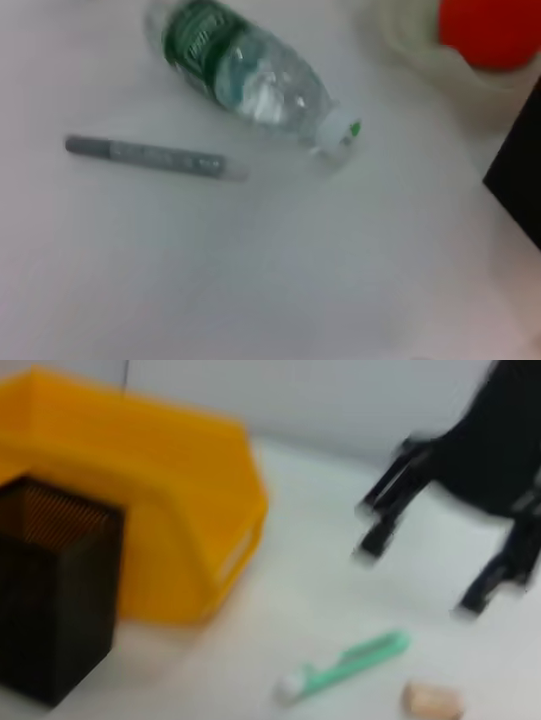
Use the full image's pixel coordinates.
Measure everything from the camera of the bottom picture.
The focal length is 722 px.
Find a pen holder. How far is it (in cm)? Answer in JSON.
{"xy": [37, 586], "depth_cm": 37.5}
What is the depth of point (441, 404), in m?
0.818
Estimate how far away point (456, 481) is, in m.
0.359
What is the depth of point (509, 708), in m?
0.463
